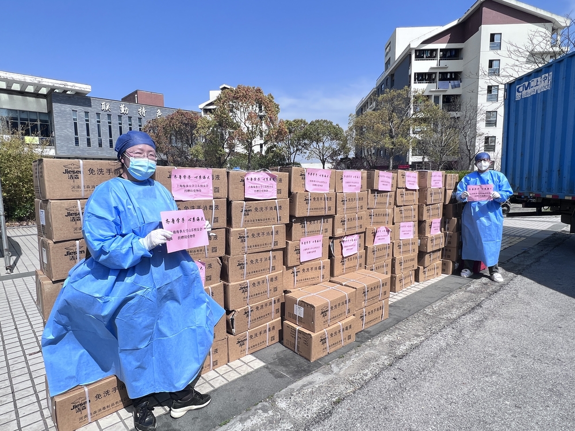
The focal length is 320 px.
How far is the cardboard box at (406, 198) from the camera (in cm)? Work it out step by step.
Endpoints: (395, 197), (418, 197)
Actual span ≈ 39.6 cm
Span in the image = 418 - 395 = 23 px
Depth = focal length × actual span / span in the image = 320 × 39.6 / 23 = 551.0 cm
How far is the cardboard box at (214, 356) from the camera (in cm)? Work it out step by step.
Endpoints: (226, 338), (201, 374)
Actual span ≈ 42.3 cm
Span in the image = √((226 - 201)² + (374 - 338)²) = 44 px
Depth = focal length × actual span / span in the image = 320 × 42.3 / 44 = 307.6 cm
